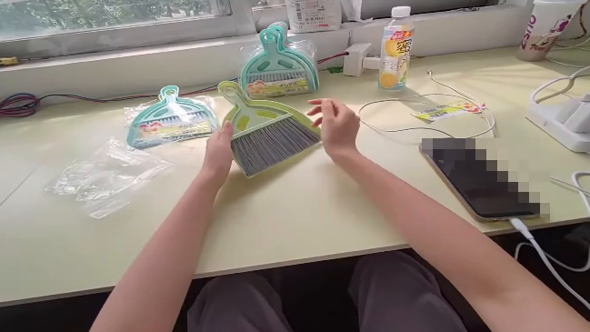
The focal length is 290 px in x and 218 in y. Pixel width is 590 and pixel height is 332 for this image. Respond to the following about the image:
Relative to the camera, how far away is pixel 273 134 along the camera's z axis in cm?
46.0

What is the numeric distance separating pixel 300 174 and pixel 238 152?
0.100m

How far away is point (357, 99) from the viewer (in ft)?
1.986

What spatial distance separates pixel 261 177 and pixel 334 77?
446 mm

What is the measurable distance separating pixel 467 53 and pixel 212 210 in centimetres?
88.4

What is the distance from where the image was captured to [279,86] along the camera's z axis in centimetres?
61.8

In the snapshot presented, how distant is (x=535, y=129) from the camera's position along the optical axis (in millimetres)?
486

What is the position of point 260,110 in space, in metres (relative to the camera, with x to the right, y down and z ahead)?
(-0.058, -0.122, 0.466)

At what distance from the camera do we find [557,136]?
1.521 feet

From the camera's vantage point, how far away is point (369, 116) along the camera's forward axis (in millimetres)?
550

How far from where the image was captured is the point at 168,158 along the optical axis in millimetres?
485

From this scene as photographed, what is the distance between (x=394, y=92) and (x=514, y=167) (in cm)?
29.3

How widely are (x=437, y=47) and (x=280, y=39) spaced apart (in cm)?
49.4

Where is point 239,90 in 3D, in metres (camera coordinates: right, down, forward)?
(-0.095, -0.168, 0.467)

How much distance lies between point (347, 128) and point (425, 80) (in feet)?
1.291

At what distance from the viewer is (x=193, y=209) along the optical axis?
360mm

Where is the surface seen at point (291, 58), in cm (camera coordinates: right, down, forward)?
(-0.6, -30.1, 57.1)

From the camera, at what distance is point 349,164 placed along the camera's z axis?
1.272 feet
